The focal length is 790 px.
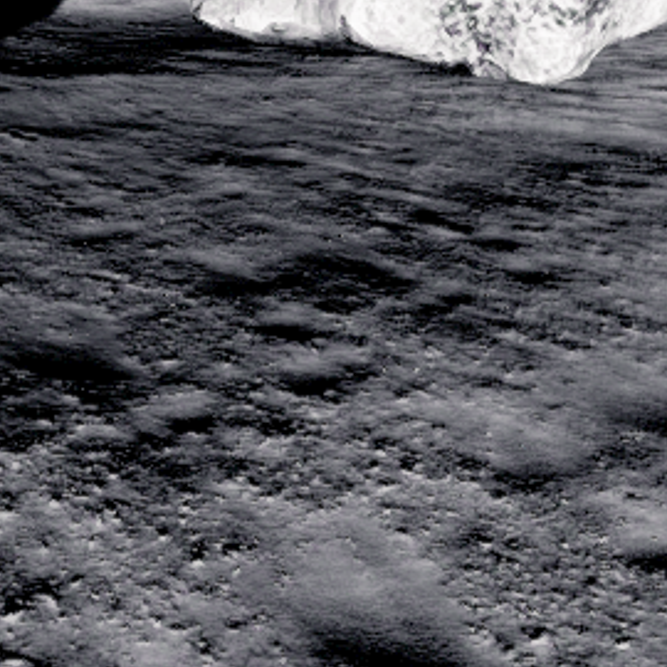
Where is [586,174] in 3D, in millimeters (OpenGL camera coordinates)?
(4348, 2847, -14614)

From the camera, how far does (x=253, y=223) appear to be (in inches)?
442

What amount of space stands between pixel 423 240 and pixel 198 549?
6640mm

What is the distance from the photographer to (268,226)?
1120cm

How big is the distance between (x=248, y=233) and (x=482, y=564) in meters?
6.06

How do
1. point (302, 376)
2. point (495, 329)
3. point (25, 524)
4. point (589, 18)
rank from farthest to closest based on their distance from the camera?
point (589, 18) → point (495, 329) → point (302, 376) → point (25, 524)

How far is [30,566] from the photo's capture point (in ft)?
17.8

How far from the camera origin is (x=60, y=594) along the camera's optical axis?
5278 millimetres

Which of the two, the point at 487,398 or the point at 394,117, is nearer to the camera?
the point at 487,398

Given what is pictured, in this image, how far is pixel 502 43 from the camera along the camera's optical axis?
1958 cm

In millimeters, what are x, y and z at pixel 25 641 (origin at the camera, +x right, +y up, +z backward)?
(-1982, -1966, -4932)

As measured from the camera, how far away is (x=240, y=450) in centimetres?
685

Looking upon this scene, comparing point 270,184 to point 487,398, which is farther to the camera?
point 270,184

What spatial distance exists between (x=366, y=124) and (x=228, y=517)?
11.7 meters

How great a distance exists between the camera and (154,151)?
13.6m

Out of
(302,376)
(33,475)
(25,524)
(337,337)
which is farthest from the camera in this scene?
(337,337)

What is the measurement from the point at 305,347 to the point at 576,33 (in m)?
14.2

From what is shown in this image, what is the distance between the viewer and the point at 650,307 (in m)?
10.4

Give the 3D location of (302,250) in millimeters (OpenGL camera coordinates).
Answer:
(-459, 1127, -10601)

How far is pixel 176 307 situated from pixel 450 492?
3.76 meters

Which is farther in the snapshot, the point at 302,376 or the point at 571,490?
the point at 302,376

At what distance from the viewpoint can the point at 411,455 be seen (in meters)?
7.17

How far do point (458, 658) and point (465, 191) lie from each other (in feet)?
29.8
